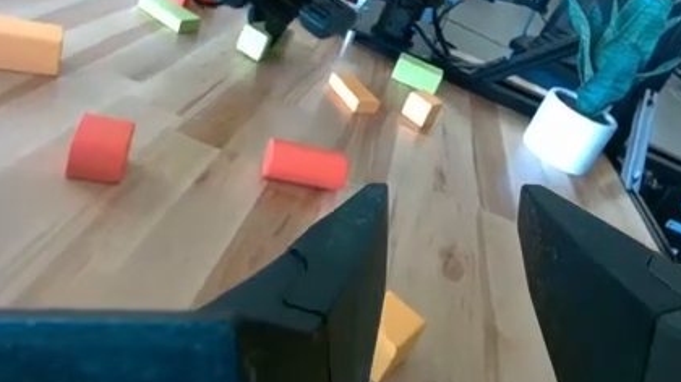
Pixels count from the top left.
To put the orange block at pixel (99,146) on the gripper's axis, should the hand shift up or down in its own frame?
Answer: down
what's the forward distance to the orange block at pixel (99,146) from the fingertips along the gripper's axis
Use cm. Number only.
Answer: 19.4
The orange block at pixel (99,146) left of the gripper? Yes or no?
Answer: yes
